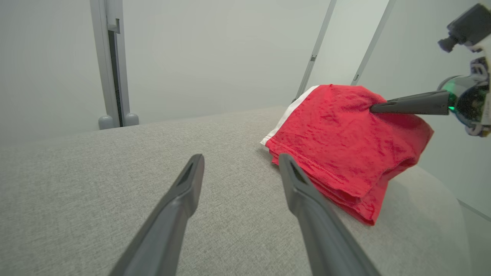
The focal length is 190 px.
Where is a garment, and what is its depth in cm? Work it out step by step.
Position in the image: (338, 146)
Endpoints: (296, 106), (397, 174)
Apparent size = sqrt((397 - 296)^2 + (174 - 106)^2) = 122 px
Physical size: about 16.2 cm
Distance = focal length * physical size / apparent size = 190 * 16.2 / 122 = 25.2 cm
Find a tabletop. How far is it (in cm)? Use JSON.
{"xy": [114, 172], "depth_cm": 21.0}
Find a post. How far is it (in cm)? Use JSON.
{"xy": [111, 65], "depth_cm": 51.8}
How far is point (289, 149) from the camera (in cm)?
26.9
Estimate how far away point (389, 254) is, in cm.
19.8
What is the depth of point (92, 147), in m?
0.248
